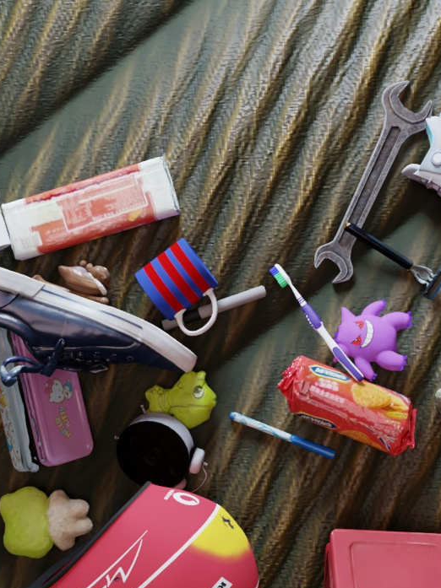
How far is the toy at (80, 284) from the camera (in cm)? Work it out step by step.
Endpoints: (57, 268), (109, 283)
True size ≈ 6.9 cm
Size in pixels = √((109 − 57)² + (283 − 268)²) = 54 px
Focal length ≈ 780 px
Distance = focal length × true size / size in pixels = 780 × 6.9 / 54 = 99.7 cm
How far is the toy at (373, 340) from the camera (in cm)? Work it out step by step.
Endpoints: (373, 302), (373, 380)
True size ≈ 9.8 cm
Size in pixels = 380 − 302 = 78 px
Distance = focal length × true size / size in pixels = 780 × 9.8 / 78 = 98.0 cm
